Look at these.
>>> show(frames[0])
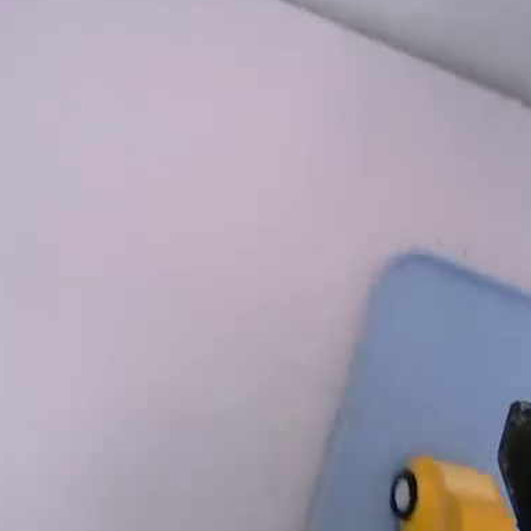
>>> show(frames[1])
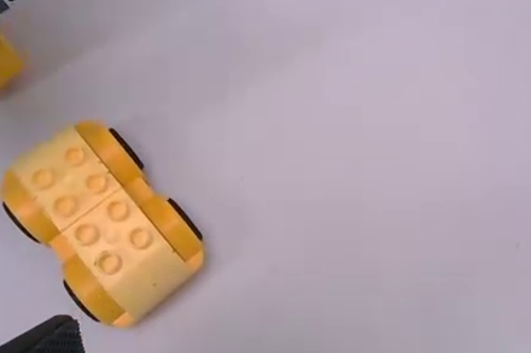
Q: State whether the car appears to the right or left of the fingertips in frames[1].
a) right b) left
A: b
